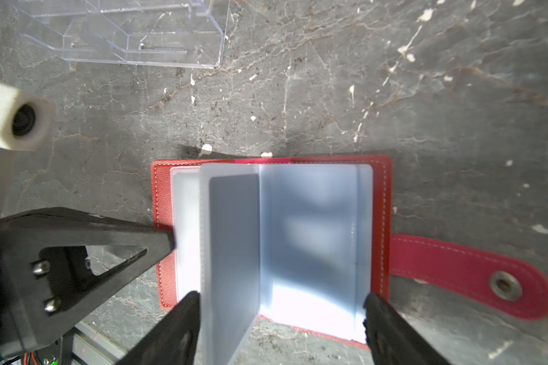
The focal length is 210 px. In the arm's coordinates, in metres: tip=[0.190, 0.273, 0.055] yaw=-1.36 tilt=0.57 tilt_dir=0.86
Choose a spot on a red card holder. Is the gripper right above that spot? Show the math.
Red card holder: pixel (382, 222)
Spot straight below the gripper: (300, 273)
Error right in the picture ≈ 0.044 m
Error up in the picture ≈ 0.030 m
Picture right, in the arm's axes = (cos(yaw), sin(yaw)) = (cos(-1.36), sin(-1.36)) = (0.209, -0.978)
Picture up, in the arm's axes = (-sin(yaw), cos(yaw)) = (0.978, 0.209)
Move = error right × picture right + error up × picture up = 0.044 × (0.209, -0.978) + 0.030 × (0.978, 0.209) = (0.039, -0.037) m
New position = tip + move = (0.190, 0.273) + (0.039, -0.037) = (0.229, 0.236) m
Distance to move = √(0.039² + (-0.037)²) = 0.054 m
Lined up (within 0.02 m)? 0.054 ≥ 0.02, so no
